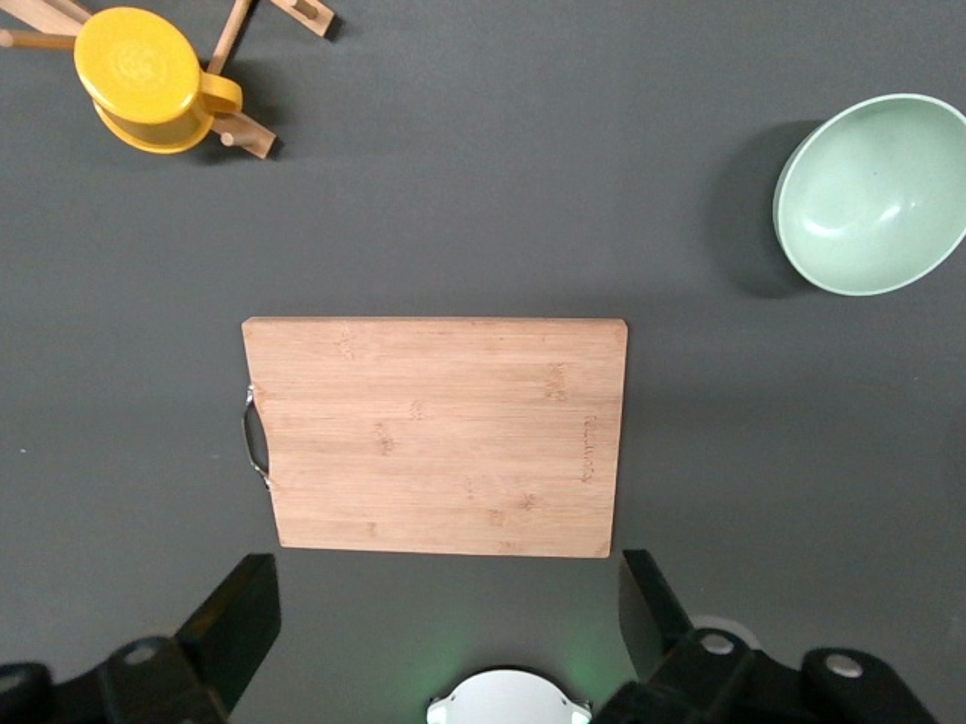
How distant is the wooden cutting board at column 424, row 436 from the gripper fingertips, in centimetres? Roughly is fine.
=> 37cm.
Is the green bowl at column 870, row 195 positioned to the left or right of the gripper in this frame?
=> Right.
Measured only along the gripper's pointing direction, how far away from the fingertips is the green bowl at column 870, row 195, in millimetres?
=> 290mm.
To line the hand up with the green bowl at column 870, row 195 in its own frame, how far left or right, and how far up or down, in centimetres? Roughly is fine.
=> Right by 30cm, up by 17cm.
